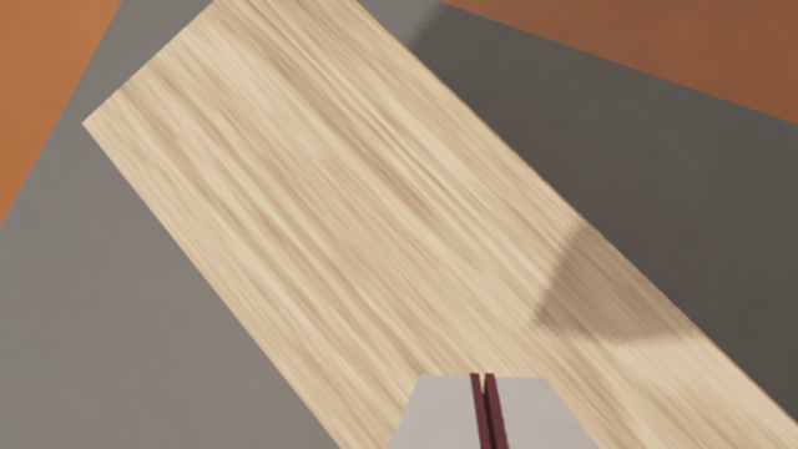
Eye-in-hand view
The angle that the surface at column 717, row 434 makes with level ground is 0 degrees.
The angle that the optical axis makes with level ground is 76 degrees.
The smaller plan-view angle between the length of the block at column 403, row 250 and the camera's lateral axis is 48 degrees.
